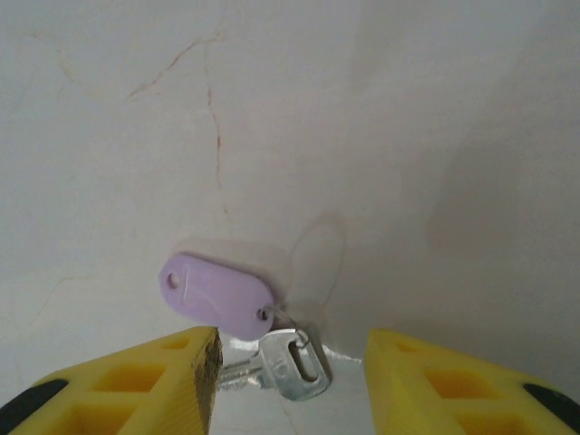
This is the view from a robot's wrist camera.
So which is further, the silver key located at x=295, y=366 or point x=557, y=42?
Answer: I'd go with the silver key located at x=295, y=366.
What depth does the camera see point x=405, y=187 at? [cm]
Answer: Approximately 9.9 cm.
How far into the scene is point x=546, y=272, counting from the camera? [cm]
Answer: About 8.7 cm from the camera.
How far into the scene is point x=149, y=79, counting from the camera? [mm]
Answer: Depth: 131 mm.
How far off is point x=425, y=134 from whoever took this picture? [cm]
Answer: Somewhere near 9.5 cm.
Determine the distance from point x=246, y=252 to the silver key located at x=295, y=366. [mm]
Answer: Roughly 41 mm in a straight line.
